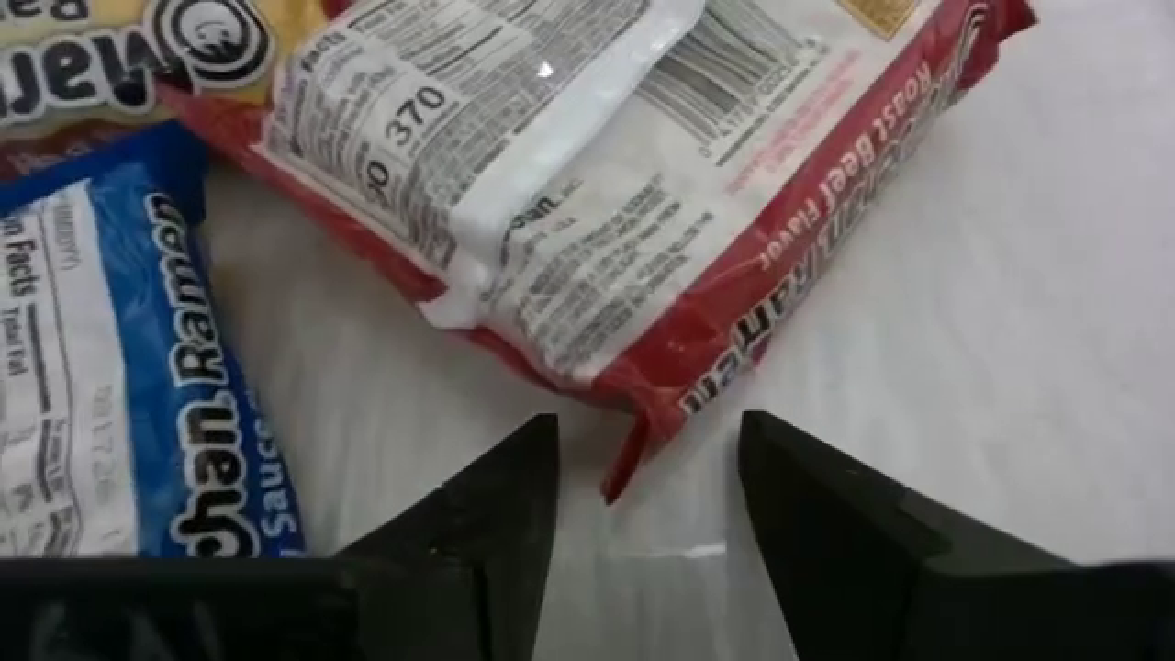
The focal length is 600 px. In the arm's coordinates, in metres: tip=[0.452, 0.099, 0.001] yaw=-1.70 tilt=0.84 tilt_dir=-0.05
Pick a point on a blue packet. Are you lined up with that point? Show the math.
Blue packet: at (144, 474)
Where the gripper would land if lowered straight down: (647, 436)
Gap right in the picture ≈ -0.071 m
Gap up in the picture ≈ -0.013 m
Picture right, in the arm's axes = (cos(yaw), sin(yaw)) = (cos(-1.70), sin(-1.70)) = (-0.129, -0.992)
Picture up, in the arm's axes = (-sin(yaw), cos(yaw)) = (0.992, -0.129)
Move = gap right * picture right + gap up * picture up = -0.071 * (-0.129, -0.992) + (-0.013) * (0.992, -0.129) = (-0.004, 0.072) m
New position = tip + move = (0.452, 0.099) + (-0.004, 0.072) = (0.448, 0.171) m
Distance to move = sqrt((-0.004)^2 + 0.072^2) = 0.072 m
Lined up (within 0.02 m)? 0.072 >= 0.02, so no
